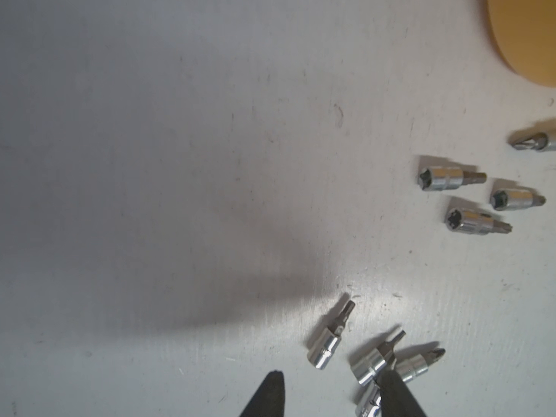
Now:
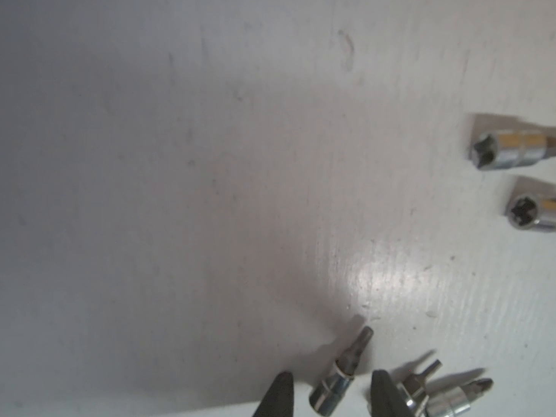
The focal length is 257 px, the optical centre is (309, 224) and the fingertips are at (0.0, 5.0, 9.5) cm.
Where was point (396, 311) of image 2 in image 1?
[371, 291]
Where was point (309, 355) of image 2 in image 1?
[308, 322]
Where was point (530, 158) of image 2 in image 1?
[453, 184]
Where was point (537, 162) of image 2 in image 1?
[459, 187]
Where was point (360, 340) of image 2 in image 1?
[345, 311]
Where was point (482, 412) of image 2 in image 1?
[440, 380]
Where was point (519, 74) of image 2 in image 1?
[446, 132]
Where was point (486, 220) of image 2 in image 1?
[432, 225]
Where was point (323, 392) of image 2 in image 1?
[318, 351]
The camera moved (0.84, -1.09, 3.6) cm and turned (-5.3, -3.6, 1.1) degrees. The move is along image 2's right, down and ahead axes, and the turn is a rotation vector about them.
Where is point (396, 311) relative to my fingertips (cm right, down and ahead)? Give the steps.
Same point in image 1: (371, 291)
Lens distortion: small
Without the rotation = (371, 291) rotated by (5.3, 3.6, -1.1) degrees = (388, 266)
Parallax in y = 266 - 311 = -45 px
Pixels from centre = 266 - 224 = 42 px
Depth = (focal length * move down - pixels from centre * move ahead) / parallax = (257 * (-1.09) - 42 * 3.6) / (-45) = (-280.13 - 151.2) / (-45) = -431.33 / (-45) = 9.6 cm
Right of the camera ≈ 3.2 cm
Down from the camera ≈ 3.0 cm
Offset = (right, down, depth) - fingertips = (3.2, 3.0, 9.6) - (0.0, 5.0, 9.5) = (3.2, -2.0, 0.1) cm
Between the fingers? maybe
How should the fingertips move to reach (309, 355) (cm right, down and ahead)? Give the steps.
Same point in image 1: (308, 322)
Lens distortion: small
Without the rotation = (308, 322) rotated by (5.3, 3.6, -1.1) degrees = (326, 296)
Parallax in y = 296 - 355 = -59 px
Pixels from centre = 296 - 224 = 72 px
Depth = (focal length * move down - pixels from centre * move ahead) / parallax = (257 * (-1.09) - 72 * 3.6) / (-59) = (-280.13 - 259.2) / (-59) = -539.33 / (-59) = 9.1 cm
Right of the camera ≈ 0.0 cm
Down from the camera ≈ 4.4 cm
Offset = (right, down, depth) - fingertips = (0.0, 4.4, 9.1) - (0.0, 5.0, 9.5) = (0.0, -0.6, -0.4) cm
Between the fingers? yes
